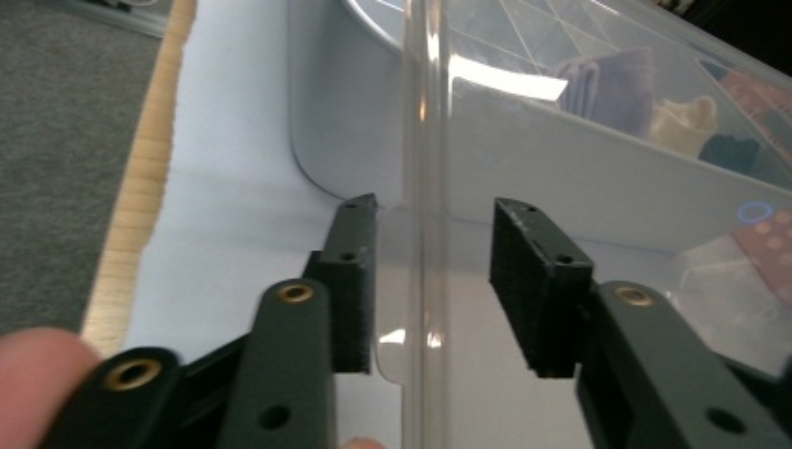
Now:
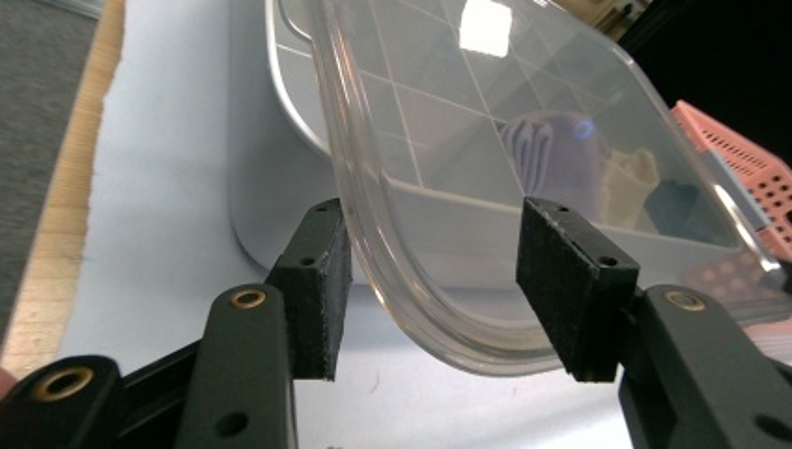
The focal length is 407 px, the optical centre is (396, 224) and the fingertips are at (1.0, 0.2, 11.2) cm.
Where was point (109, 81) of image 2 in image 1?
[186, 37]
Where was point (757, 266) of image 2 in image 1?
out of view
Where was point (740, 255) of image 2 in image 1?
out of view
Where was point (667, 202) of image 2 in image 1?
[724, 154]
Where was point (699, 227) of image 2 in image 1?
[764, 174]
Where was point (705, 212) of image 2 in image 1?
[767, 166]
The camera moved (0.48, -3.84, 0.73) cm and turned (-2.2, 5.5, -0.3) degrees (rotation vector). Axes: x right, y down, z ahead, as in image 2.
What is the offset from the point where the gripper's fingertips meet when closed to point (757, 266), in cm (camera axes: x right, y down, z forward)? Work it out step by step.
Match in image 1: out of view, so can't triangulate
Estimated depth ≈ 24.3 cm
Right of the camera ≈ 21.8 cm
Down from the camera ≈ 2.5 cm
Offset = (right, down, depth) - fingertips = (21.8, 2.5, 24.3) - (1.0, 0.2, 11.2) = (20.8, 2.3, 13.1) cm
Between the fingers? no
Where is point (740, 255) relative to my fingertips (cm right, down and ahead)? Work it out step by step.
Match in image 1: out of view, so can't triangulate
Estimated depth ≈ 24.4 cm
Right of the camera ≈ 20.9 cm
Down from the camera ≈ 1.9 cm
Offset = (right, down, depth) - fingertips = (20.9, 1.9, 24.4) - (1.0, 0.2, 11.2) = (19.9, 1.7, 13.2) cm
Between the fingers? no
